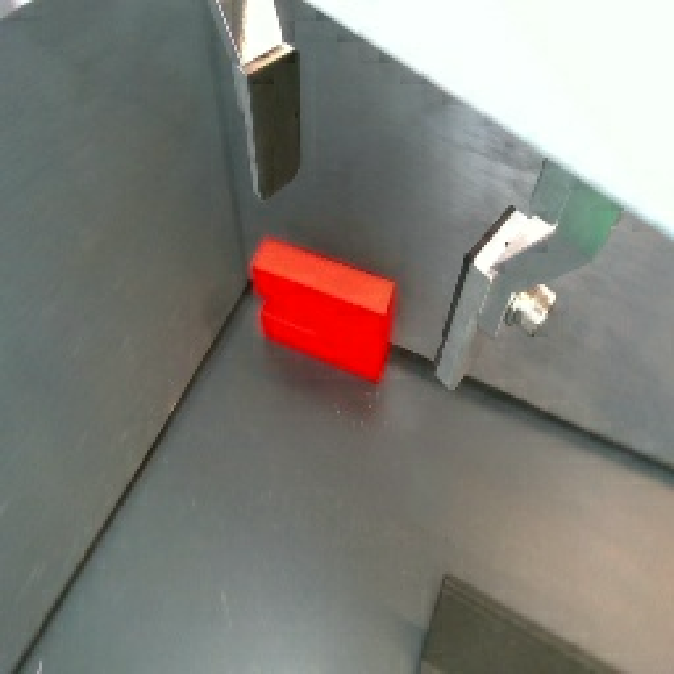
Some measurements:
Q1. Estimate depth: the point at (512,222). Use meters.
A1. Around 0.114 metres

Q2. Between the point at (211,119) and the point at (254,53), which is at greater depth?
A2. The point at (211,119)

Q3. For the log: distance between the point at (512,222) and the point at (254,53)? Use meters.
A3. Around 0.090 metres

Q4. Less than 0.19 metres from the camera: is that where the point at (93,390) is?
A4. Nope

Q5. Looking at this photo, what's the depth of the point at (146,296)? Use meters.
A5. Around 0.299 metres

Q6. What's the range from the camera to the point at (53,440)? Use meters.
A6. Around 0.252 metres

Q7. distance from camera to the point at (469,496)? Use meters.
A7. Around 0.276 metres

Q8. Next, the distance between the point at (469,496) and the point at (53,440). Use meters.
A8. Around 0.268 metres

